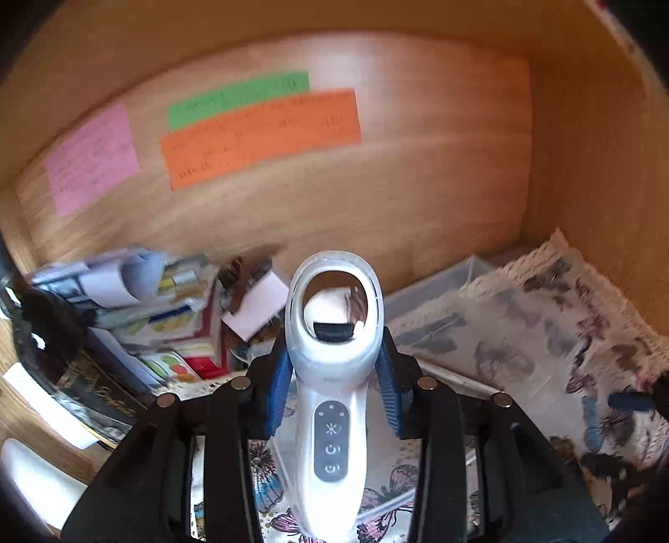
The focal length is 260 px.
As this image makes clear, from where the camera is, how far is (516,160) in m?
0.310

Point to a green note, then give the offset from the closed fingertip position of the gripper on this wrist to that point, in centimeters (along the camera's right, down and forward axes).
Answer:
(238, 98), offset (-9.1, -19.8, 6.2)

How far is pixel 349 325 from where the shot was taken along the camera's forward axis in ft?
0.349

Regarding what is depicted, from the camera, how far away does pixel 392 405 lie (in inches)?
3.13

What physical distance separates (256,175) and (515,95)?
1.288 ft

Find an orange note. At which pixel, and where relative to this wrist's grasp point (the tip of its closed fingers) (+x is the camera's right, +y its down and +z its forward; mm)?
(259, 138), offset (-73, -165, 91)

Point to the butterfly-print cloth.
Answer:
[544, 334]

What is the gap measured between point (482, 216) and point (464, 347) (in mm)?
216

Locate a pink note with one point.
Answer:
[92, 159]

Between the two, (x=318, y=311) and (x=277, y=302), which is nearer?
(x=318, y=311)

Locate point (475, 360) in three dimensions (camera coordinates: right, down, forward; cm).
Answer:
(15.0, 9.7, 23.3)

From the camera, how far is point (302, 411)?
106mm

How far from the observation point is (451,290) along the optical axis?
289 mm

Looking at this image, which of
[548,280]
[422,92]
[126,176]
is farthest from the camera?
[548,280]

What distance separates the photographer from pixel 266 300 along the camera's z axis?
0.235 meters

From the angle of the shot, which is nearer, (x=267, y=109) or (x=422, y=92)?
(x=267, y=109)

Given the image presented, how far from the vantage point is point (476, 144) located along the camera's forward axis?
28.3cm

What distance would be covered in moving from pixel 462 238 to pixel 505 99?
0.235m

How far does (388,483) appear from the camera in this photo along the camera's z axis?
0.152 m

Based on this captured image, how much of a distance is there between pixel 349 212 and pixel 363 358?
0.709 feet

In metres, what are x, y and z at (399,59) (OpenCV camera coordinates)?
(0.071, -0.231, 0.203)
